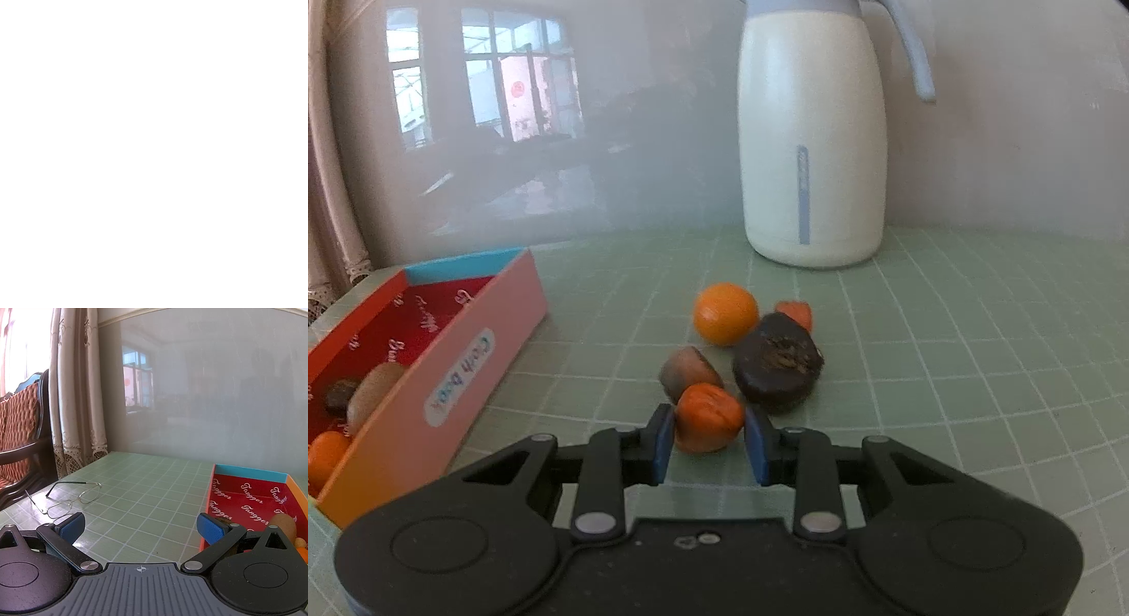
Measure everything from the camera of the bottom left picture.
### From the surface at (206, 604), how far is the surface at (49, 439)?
Approximately 73.9cm.

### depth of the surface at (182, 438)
Approximately 55.7cm.

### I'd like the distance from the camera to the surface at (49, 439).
Approximately 62.0cm.

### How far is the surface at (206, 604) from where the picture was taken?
Approximately 3.9cm.

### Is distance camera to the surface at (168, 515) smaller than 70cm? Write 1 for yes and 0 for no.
1

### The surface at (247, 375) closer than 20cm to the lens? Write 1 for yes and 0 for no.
0

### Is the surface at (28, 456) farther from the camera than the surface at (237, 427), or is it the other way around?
The surface at (28, 456).

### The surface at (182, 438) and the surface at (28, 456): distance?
Approximately 56.7cm.

